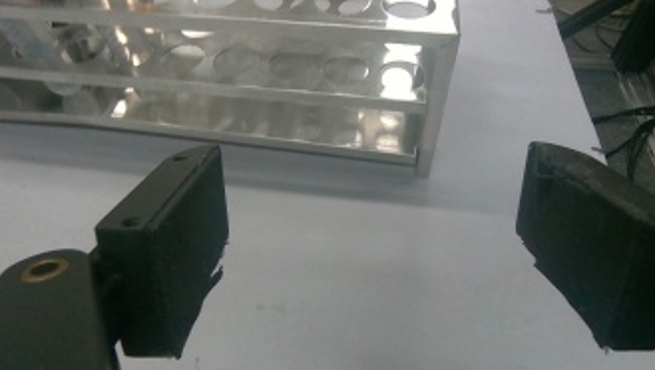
How far back from the lens is pixel column 588, row 18? Tell me briefly.
Somewhere near 116 centimeters.
What depth would a depth sensor at the camera report for pixel column 377, row 164? Tell me briefly.
Approximately 20 centimeters.
Looking at this photo, what's the depth of pixel column 142, row 315? Answer in a sentence.
The depth is 7 centimeters.
Say how much deeper pixel column 592, row 16 sits than pixel column 444, row 335. Answer in a sentence.
Pixel column 592, row 16 is farther by 100 centimeters.
